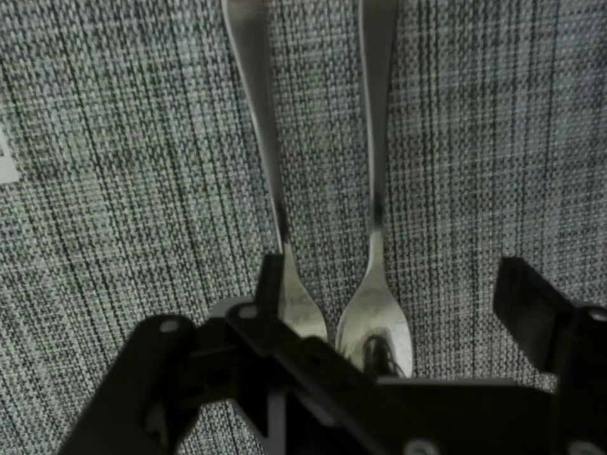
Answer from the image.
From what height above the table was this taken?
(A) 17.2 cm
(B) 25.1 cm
(A)
